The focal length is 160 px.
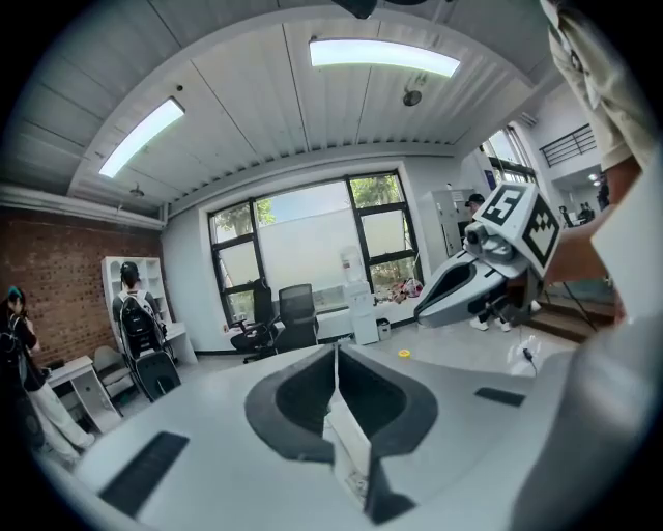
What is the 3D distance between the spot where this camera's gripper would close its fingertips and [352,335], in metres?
2.354

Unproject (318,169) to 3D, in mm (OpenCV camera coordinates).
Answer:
(-226, -1500, 2177)

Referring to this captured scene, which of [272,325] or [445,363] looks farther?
[272,325]

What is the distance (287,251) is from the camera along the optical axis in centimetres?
253.1

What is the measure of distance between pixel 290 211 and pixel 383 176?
69.58 inches

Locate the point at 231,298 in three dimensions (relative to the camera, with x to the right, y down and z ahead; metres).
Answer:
(-1.882, 0.587, 2.563)

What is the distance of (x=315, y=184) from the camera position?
247.7cm

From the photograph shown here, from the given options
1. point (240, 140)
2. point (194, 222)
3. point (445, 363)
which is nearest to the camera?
point (445, 363)

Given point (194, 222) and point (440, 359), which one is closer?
point (440, 359)

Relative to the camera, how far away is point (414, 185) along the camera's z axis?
221.2 centimetres

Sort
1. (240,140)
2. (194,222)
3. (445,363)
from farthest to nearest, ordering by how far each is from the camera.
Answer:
1. (194,222)
2. (240,140)
3. (445,363)

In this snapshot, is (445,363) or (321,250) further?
(321,250)

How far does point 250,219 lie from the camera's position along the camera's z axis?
2.501 meters

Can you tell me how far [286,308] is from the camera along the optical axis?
1.958 metres

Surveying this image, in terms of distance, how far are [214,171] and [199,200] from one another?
0.637 m

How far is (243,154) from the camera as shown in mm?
1715

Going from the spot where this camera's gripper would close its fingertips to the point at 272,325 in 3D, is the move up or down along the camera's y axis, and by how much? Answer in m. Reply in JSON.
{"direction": "down", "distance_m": 0.681}

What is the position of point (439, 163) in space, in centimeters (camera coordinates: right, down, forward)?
(194.2, -188.5, 220.8)

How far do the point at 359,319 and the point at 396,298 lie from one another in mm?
724

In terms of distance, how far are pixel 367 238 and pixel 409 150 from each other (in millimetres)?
1668

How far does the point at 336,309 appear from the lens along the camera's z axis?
8.322 ft

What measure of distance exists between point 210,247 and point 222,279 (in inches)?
24.84

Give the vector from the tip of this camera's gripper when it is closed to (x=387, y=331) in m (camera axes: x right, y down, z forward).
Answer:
(0.747, 0.842, 1.887)

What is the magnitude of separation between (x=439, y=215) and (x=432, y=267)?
2.626 feet

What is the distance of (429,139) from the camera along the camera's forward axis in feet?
6.477

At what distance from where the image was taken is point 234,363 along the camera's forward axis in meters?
1.893

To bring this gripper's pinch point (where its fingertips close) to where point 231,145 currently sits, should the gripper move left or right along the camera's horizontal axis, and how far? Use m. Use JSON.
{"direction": "left", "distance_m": 1.308}
